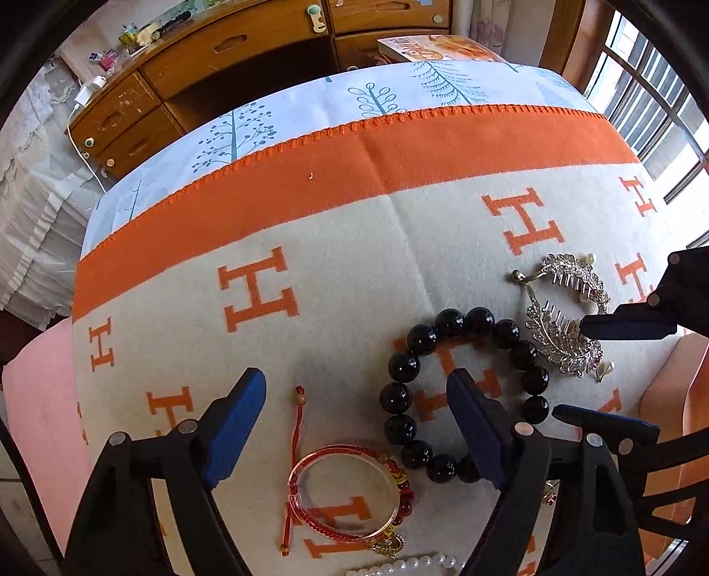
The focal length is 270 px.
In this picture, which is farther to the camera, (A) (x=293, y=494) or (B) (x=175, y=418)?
(B) (x=175, y=418)

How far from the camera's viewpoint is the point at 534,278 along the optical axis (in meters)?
0.132

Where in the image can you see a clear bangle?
[349,500]

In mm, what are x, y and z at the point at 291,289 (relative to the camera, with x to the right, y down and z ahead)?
(-34, -7, 149)

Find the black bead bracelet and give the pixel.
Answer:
(419, 339)

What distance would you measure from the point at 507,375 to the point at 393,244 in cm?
9.5

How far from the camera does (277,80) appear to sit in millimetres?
590

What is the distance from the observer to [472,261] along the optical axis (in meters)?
0.140

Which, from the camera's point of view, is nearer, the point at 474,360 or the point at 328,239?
the point at 474,360

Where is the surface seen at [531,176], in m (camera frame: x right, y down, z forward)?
(0.128, -0.090, 0.149)

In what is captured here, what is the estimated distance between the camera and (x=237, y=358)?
0.143m

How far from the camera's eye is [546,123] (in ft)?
0.530

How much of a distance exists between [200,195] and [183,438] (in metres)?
0.185

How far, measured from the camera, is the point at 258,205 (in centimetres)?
16.8

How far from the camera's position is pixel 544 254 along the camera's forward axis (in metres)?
0.135

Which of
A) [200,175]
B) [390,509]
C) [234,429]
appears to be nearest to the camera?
[234,429]

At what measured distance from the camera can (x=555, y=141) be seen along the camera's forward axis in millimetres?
156

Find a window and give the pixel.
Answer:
(655,110)

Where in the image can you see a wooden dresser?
(177, 79)

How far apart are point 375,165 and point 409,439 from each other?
6.43 inches

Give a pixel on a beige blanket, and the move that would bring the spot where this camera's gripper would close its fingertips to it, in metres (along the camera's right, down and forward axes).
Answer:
(336, 247), offset (-0.009, -0.065, 0.022)

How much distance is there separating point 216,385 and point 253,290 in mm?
61
